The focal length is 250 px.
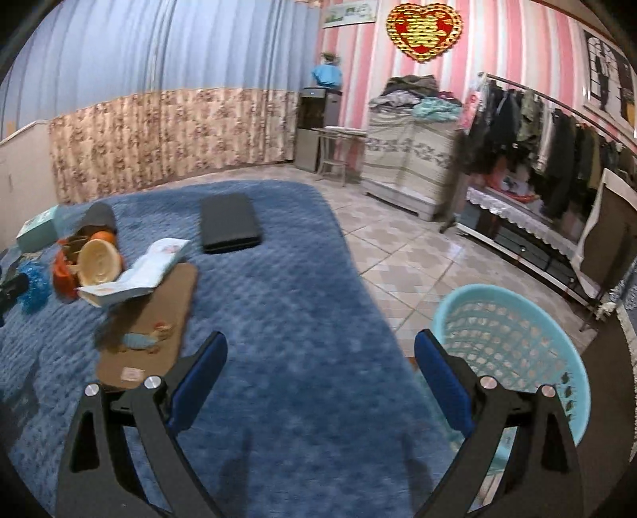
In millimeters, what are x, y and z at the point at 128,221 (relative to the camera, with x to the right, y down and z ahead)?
(-327, -68, 321)

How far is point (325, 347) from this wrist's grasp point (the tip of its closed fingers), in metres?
0.068

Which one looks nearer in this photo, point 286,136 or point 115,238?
point 115,238

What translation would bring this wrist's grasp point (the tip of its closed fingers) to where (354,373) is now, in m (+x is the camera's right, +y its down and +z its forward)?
(0.025, 0.047, 0.041)

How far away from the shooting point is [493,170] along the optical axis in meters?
1.629

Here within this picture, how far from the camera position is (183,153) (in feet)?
6.764

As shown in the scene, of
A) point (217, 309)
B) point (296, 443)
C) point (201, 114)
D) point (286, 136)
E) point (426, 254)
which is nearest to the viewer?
point (296, 443)

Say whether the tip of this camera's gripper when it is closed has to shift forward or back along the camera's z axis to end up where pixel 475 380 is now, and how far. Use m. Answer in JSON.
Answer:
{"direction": "back", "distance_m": 0.064}

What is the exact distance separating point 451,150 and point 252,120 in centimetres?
209.3

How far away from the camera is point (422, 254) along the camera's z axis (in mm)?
1391

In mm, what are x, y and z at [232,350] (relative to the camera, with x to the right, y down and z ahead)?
(-69, 70, 176)

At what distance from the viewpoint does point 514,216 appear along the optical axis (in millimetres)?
1382

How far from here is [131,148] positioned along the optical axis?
1.583m

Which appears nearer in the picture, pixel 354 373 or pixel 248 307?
pixel 354 373

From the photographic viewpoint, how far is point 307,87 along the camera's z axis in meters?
2.346

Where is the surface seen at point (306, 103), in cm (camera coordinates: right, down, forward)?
(-15.9, -187.0, 247.7)

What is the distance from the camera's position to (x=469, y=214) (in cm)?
167.2

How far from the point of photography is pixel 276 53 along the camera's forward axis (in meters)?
2.026

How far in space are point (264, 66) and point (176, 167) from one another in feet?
4.847

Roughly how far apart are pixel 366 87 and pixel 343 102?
1.212ft

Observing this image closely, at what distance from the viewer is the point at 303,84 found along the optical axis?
247.5 cm

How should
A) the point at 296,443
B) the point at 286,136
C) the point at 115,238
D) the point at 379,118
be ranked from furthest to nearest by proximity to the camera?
the point at 286,136, the point at 379,118, the point at 115,238, the point at 296,443

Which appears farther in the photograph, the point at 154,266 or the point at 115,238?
the point at 115,238

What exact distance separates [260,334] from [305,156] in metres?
2.875

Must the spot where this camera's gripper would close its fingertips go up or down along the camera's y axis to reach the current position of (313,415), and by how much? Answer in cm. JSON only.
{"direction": "down", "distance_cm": 6.5}

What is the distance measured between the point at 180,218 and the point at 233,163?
8.396ft

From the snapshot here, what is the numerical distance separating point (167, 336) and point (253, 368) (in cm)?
7.8
